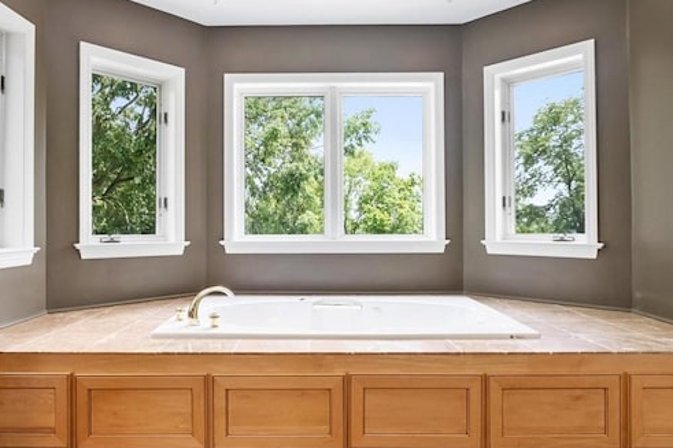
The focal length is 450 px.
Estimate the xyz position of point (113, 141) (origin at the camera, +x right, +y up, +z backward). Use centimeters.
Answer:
(-136, 50, -267)

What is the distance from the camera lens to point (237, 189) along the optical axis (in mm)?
3008

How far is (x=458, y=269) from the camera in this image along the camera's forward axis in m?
3.08

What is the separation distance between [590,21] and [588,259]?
53.2 inches

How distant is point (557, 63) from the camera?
275 cm

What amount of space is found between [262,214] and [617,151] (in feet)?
6.99

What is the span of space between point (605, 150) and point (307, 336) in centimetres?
196

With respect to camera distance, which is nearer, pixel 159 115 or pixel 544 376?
pixel 544 376

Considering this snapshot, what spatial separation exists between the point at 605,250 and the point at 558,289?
34 centimetres

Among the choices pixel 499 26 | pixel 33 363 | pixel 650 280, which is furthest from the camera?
pixel 499 26

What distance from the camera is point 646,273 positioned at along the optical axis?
246 centimetres

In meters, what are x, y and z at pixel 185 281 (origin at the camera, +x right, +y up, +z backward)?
(-0.99, -0.37, -2.90)

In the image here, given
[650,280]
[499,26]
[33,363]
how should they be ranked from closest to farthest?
[33,363] < [650,280] < [499,26]

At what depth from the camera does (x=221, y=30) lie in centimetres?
294

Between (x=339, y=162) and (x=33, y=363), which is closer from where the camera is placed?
(x=33, y=363)

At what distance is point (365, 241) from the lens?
301cm

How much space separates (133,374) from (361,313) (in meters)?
1.34

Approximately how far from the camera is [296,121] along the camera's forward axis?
3.06m

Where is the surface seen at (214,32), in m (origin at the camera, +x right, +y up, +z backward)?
(-0.82, 1.28, -2.95)

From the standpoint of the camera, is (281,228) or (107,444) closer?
(107,444)

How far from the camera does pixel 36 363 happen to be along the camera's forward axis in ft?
5.64

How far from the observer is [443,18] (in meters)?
2.93

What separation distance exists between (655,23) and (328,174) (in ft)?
6.32
